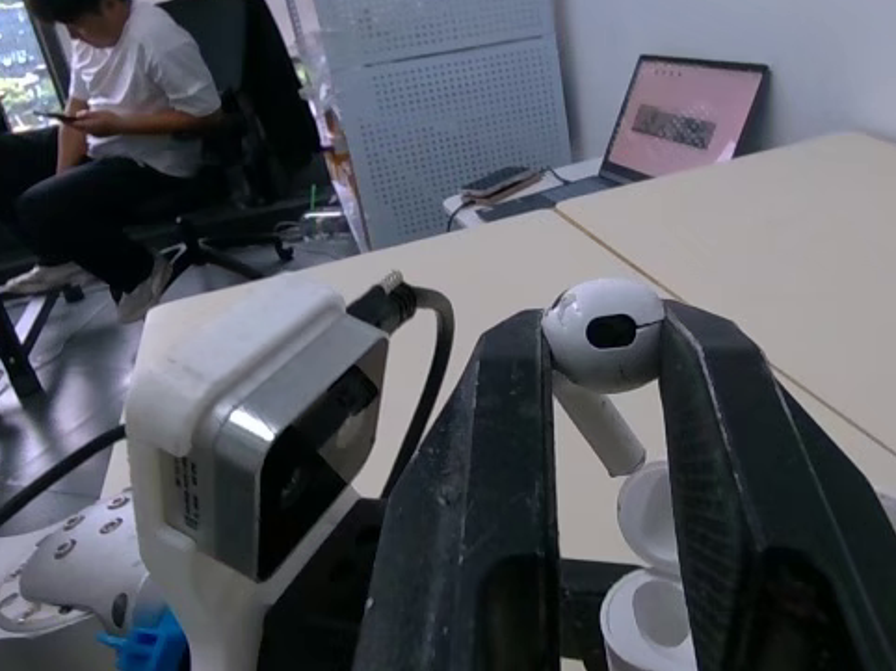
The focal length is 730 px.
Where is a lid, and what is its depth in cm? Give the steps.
Location: (644, 497)
Endpoints: (640, 468), (651, 568)
Size in the image = sqrt((651 - 640)**2 + (568 - 468)**2) = 101 px
Actual size ~ 1.7 cm
Depth = focal length * actual size / size in the image = 730 * 1.7 / 101 = 12.3 cm
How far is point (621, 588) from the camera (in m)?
0.124
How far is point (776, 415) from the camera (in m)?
0.071
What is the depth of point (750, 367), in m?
0.078
